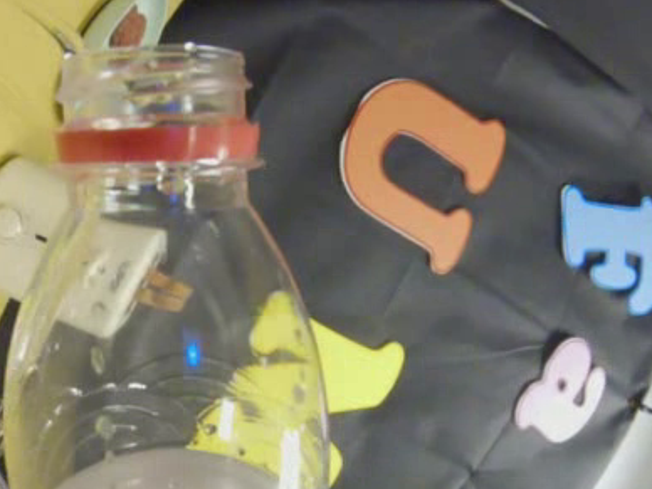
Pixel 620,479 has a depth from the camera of 139.9 cm.
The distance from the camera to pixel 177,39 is 79.3 cm.
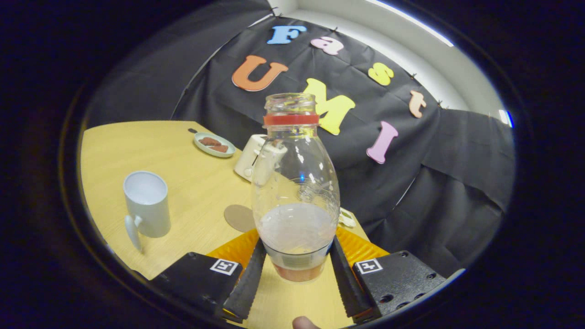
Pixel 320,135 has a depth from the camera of 78.9 cm.
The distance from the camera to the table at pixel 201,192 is 32.8 cm.
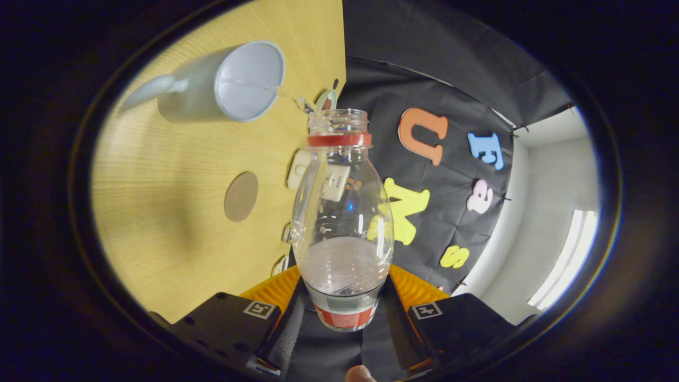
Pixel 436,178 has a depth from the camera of 84.9 cm.
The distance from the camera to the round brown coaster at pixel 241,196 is 32.5 cm.
